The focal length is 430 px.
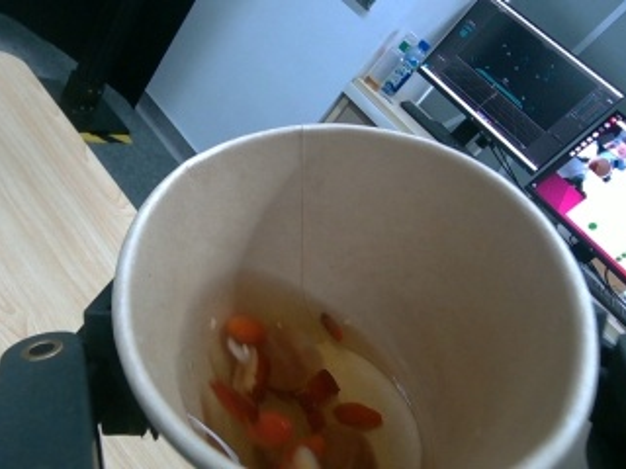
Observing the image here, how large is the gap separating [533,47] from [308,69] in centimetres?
79.4

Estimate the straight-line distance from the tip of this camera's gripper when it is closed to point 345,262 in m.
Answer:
0.015

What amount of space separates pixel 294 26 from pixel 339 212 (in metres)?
1.511

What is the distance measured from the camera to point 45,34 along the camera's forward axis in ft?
4.908

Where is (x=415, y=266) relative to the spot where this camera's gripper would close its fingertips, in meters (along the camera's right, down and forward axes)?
(0.025, 0.000, 0.000)

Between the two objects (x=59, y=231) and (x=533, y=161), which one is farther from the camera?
(x=533, y=161)

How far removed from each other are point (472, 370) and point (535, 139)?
1695 millimetres

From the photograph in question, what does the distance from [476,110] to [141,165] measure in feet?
4.237

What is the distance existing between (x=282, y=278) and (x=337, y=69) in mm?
1419

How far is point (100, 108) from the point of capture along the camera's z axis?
5.391 ft

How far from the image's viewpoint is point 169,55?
1.706 m

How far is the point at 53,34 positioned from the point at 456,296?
6.138 ft

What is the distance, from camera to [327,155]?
104mm

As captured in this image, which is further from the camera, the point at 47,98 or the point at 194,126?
the point at 194,126

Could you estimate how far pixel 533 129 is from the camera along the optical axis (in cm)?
156.4

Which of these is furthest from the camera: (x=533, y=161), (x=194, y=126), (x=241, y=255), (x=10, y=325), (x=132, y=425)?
(x=194, y=126)

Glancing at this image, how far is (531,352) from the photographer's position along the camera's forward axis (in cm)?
7.9

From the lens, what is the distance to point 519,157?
1605 mm

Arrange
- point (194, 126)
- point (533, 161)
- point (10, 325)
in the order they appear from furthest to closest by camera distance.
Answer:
point (194, 126)
point (533, 161)
point (10, 325)

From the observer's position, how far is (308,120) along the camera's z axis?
1509 millimetres

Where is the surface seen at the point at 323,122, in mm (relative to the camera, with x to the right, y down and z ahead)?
(36, -392, 1487)

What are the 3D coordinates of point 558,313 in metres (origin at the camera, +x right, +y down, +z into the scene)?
(0.041, 0.013, 0.074)

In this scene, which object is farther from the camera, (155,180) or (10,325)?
(155,180)

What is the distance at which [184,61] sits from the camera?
5.501ft

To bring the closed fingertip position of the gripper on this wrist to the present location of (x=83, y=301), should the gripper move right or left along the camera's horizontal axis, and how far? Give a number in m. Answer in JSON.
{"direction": "left", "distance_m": 0.214}

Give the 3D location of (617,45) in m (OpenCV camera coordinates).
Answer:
(1.156, -0.719, 1.687)

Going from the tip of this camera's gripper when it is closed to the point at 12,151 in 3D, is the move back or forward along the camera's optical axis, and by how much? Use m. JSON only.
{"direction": "forward", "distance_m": 0.331}
